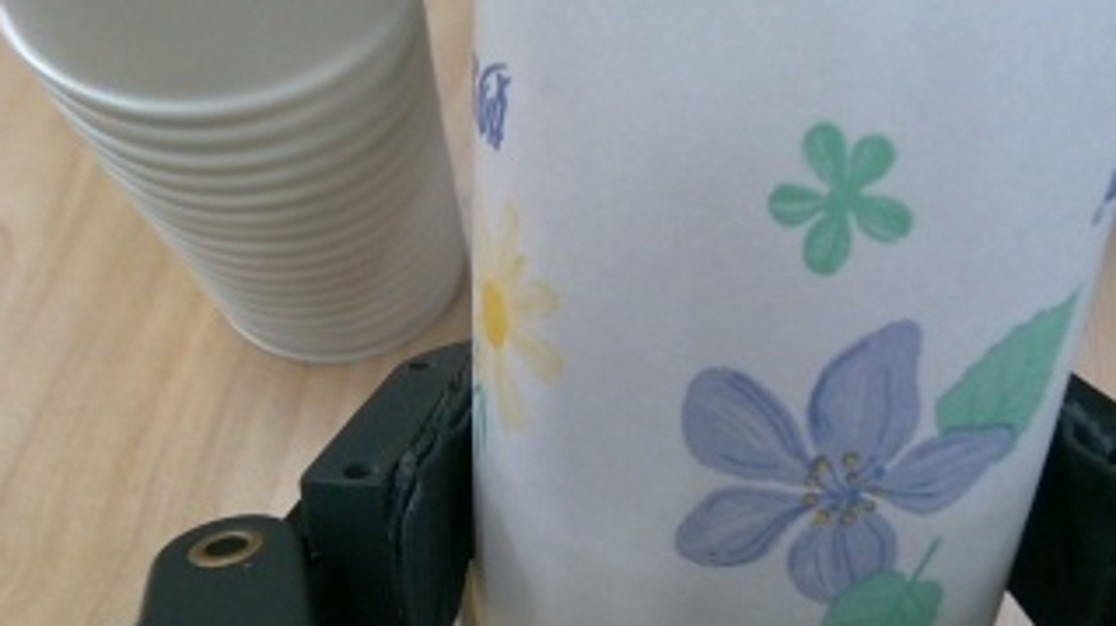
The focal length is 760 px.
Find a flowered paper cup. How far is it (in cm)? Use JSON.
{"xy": [778, 386], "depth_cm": 5.8}
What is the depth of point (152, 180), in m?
0.14
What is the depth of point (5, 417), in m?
0.20
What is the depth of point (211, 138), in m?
0.13
